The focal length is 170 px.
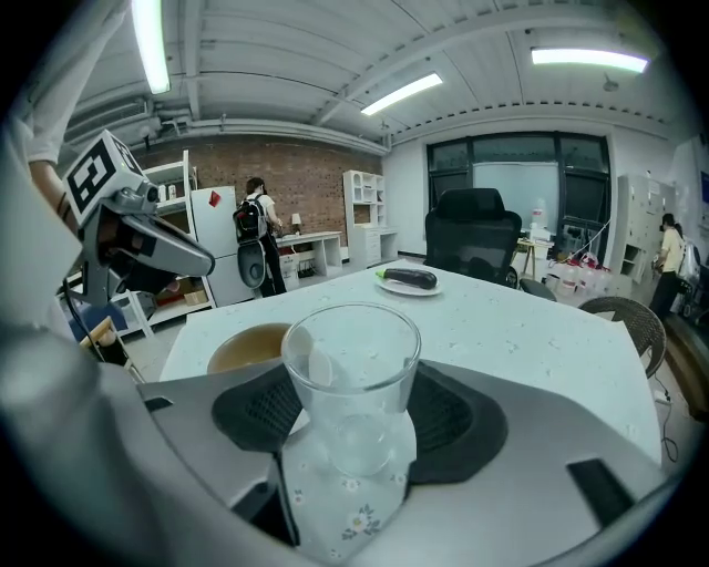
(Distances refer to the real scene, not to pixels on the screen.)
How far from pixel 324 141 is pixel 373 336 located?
3.734 metres

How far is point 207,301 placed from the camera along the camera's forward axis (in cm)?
170.5

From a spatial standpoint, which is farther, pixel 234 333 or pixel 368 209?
pixel 368 209

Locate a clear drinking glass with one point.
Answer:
(351, 370)

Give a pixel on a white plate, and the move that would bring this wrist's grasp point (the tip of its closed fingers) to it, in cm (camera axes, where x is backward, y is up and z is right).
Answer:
[411,288], offset (-29.6, 2.7, 14.1)

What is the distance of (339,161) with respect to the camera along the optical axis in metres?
3.067

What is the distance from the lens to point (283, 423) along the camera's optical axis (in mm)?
62

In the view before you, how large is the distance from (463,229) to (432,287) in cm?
60.3

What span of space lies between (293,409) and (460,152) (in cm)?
420.0

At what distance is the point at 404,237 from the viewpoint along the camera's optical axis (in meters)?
3.743

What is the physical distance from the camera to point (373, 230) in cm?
318.3

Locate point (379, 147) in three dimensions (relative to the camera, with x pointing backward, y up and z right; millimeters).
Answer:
(-3141, 2857, 486)

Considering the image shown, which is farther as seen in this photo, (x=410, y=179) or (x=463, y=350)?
(x=410, y=179)

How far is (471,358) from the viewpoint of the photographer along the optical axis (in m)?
0.189

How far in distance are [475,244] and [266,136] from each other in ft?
10.929

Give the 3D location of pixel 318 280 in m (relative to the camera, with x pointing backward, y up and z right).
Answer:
(-2.716, -0.046, -0.636)

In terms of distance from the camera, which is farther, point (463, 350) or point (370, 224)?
point (370, 224)

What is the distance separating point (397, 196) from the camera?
363.2cm

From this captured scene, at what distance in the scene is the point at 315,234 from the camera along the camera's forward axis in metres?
2.864
